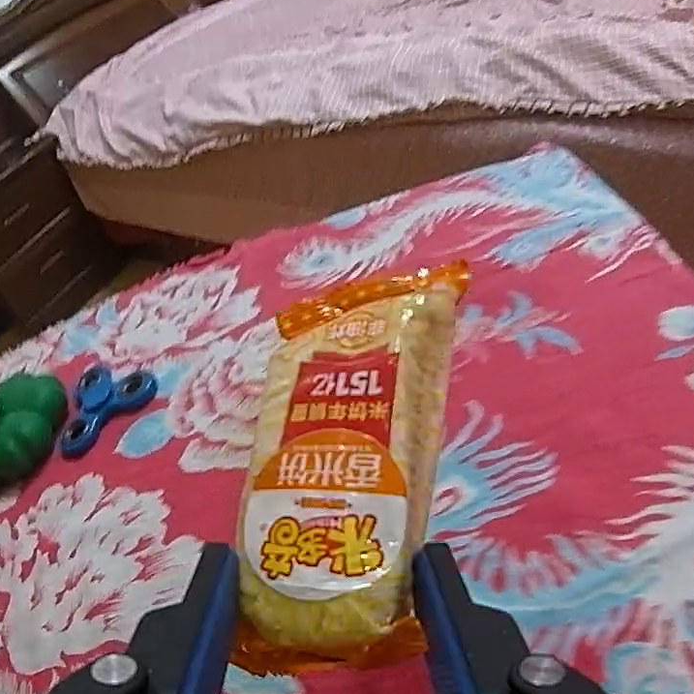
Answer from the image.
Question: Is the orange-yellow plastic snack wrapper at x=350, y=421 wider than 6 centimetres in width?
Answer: no

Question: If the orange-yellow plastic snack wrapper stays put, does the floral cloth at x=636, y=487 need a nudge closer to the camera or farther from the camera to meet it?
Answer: closer

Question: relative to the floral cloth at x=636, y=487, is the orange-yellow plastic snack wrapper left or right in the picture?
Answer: left

